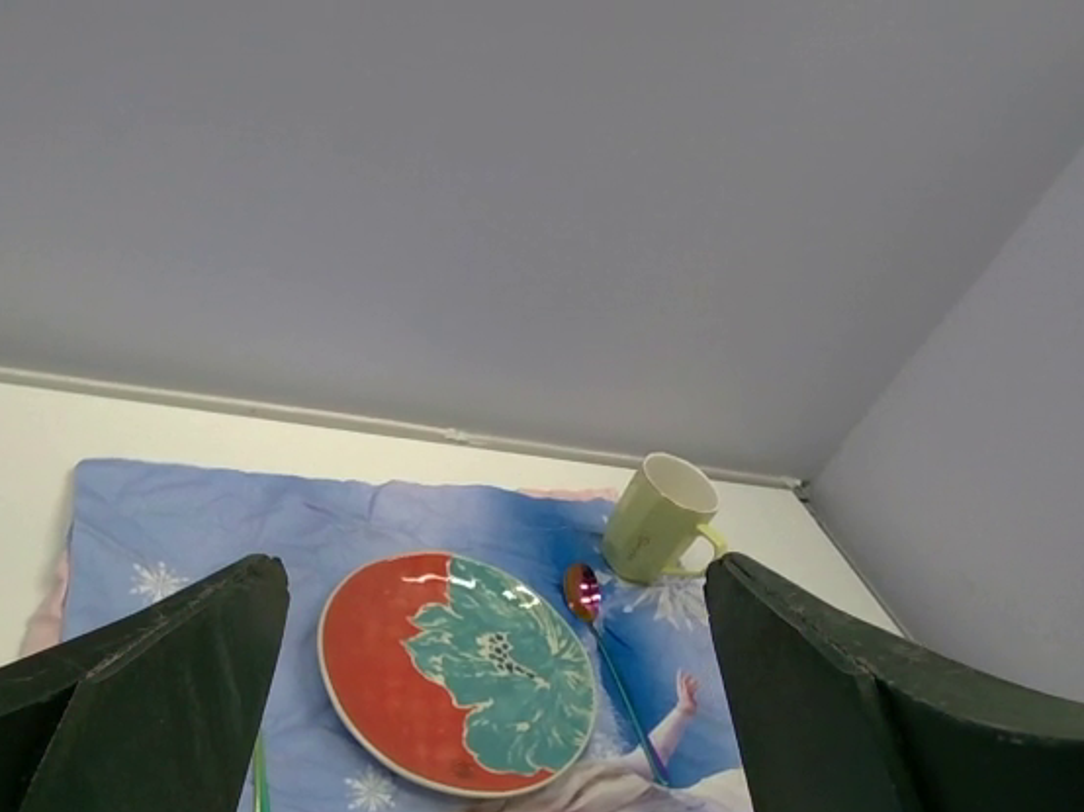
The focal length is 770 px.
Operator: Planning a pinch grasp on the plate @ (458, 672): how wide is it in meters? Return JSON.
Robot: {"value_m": 0.215}
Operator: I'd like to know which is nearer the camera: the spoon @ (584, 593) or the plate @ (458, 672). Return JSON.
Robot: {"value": "plate"}
